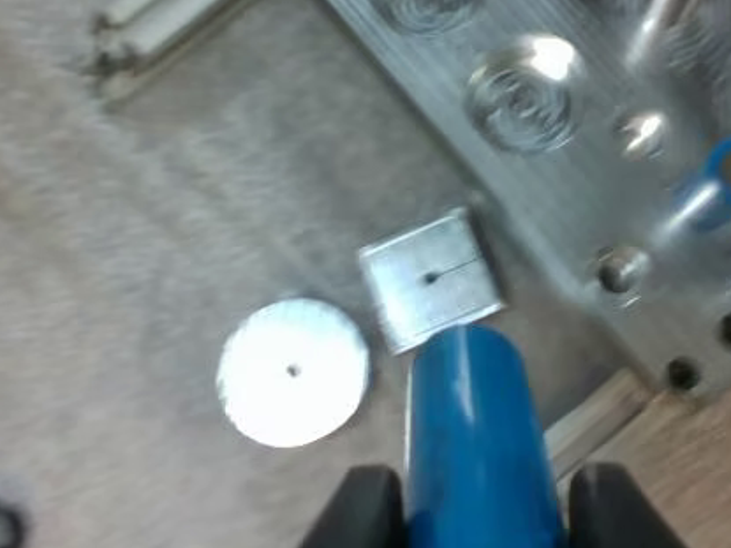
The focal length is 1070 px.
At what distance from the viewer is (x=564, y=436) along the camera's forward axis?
37.0cm

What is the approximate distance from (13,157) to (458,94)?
0.18 m

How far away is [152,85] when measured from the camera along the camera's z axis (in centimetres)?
42.1

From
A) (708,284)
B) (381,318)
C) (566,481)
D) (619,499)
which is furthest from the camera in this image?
(381,318)

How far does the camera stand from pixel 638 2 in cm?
35.2

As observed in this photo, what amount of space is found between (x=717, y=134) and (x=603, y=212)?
0.05m

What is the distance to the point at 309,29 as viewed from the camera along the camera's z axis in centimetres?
42.1

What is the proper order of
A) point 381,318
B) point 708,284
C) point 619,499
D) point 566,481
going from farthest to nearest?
point 381,318 → point 566,481 → point 708,284 → point 619,499

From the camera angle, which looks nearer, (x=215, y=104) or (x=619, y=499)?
(x=619, y=499)

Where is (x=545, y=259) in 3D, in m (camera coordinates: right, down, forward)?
(0.058, -0.005, 0.344)

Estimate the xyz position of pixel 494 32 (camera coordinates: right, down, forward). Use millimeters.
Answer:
(43, -81, 356)

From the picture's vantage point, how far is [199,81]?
42.1 cm

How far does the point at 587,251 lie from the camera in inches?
13.48

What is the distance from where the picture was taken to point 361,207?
409 mm

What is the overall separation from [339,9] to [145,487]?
7.31 inches

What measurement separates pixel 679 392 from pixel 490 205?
0.08m

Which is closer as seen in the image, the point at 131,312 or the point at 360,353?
the point at 360,353

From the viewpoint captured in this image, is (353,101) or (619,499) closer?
(619,499)

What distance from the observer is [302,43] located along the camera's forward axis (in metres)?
0.42

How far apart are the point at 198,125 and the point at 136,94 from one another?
2.7cm

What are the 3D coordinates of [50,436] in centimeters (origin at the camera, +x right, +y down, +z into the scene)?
(-11.5, 5.9, 40.6)

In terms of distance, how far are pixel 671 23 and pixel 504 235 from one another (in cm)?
8.9

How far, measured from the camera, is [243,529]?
396mm
